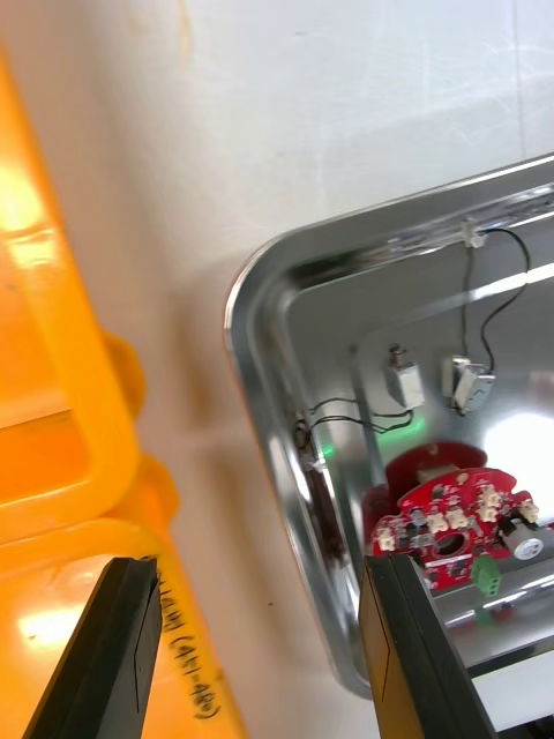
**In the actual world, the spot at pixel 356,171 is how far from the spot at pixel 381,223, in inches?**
around 1.5 inches

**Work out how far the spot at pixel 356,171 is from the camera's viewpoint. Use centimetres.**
around 19.8 centimetres

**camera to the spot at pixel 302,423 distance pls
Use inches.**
around 8.8 inches

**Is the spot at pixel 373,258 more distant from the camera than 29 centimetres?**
no

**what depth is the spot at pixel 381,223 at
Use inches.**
around 6.8 inches

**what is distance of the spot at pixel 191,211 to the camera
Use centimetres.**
around 19.5 centimetres

